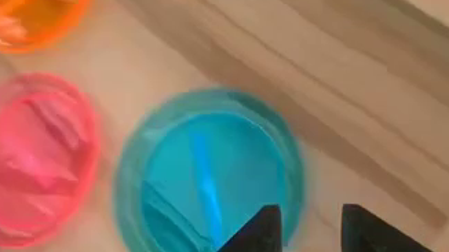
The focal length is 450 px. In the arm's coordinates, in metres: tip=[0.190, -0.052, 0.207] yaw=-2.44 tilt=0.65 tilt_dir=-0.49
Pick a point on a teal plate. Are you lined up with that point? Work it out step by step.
Teal plate: pixel (211, 164)
Spot straight below the gripper: (373, 243)
Offset right in the image ≈ -0.124 m
Offset up in the image ≈ 0.062 m
Image right, in the arm's axes = (cos(yaw), sin(yaw)) = (cos(-2.44), sin(-2.44)) = (-0.764, -0.645)
Image up, in the arm's axes = (-sin(yaw), cos(yaw)) = (0.645, -0.764)
Move = offset right × image right + offset up × image up = -0.124 × (-0.764, -0.645) + 0.062 × (0.645, -0.764) = (0.135, 0.033) m
New position = tip + move = (0.190, -0.052) + (0.135, 0.033) = (0.325, -0.019) m
Length of the move = √(0.135² + 0.033²) = 0.139 m
Lined up (within 0.02 m)? 0.139 ≥ 0.02, so no
